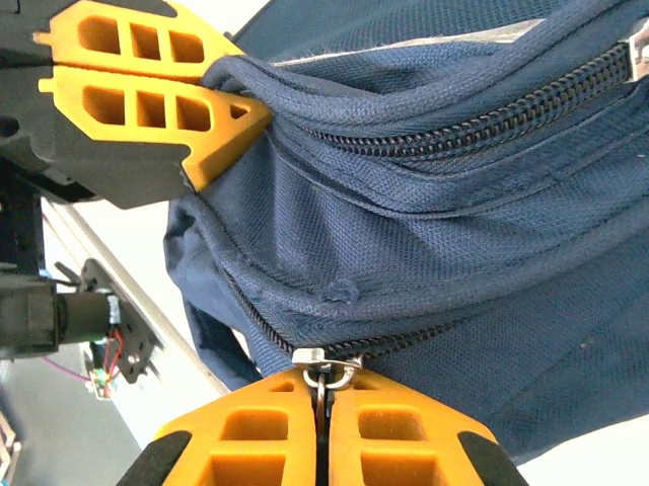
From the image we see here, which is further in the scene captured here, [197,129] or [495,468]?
[197,129]

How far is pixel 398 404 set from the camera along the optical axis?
2.81 inches

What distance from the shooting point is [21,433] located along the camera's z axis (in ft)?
2.176

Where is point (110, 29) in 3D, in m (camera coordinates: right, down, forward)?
(-0.062, -0.062, 0.116)

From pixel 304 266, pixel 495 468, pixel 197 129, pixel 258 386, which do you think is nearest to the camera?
pixel 495 468

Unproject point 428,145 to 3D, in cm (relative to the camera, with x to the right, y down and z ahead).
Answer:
(2.4, -2.2, 9.0)

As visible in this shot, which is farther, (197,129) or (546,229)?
(197,129)

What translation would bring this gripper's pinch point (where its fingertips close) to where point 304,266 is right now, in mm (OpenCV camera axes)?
(-5, -27, 7)

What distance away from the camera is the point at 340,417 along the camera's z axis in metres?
0.067

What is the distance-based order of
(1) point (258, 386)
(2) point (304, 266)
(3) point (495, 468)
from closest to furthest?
1. (3) point (495, 468)
2. (1) point (258, 386)
3. (2) point (304, 266)

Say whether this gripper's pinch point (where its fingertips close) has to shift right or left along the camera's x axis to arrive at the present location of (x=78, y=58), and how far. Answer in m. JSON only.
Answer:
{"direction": "left", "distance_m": 0.067}

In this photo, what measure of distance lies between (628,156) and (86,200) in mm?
174

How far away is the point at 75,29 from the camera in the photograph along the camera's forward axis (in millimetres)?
108

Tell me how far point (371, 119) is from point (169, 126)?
63 mm

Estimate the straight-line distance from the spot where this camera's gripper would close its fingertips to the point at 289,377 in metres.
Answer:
0.014

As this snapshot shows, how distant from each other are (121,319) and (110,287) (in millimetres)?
53

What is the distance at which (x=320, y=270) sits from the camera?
10.0 cm

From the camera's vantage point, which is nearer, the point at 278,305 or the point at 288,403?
the point at 288,403

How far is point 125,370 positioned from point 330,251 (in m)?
0.475

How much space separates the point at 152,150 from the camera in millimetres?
113

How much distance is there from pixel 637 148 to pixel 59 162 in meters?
0.145

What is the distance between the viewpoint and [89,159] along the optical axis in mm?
105

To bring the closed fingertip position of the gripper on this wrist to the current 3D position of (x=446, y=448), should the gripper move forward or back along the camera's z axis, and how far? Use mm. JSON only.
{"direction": "back", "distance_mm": 35}

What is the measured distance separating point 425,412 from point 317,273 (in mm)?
42

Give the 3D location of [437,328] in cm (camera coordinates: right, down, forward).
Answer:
(2.9, 2.2, 10.0)

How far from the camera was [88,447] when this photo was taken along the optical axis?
535 millimetres

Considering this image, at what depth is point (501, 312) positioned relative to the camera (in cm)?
10.4
